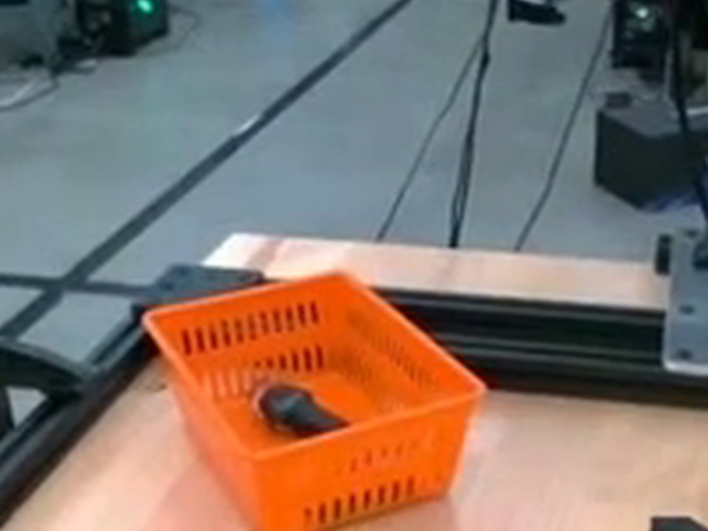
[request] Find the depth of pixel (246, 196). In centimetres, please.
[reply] 324.1
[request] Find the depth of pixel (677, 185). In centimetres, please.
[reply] 304.5
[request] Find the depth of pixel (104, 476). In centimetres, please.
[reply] 53.9
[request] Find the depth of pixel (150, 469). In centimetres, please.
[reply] 54.4
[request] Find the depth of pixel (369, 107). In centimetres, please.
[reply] 394.0
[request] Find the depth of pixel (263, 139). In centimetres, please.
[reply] 366.9
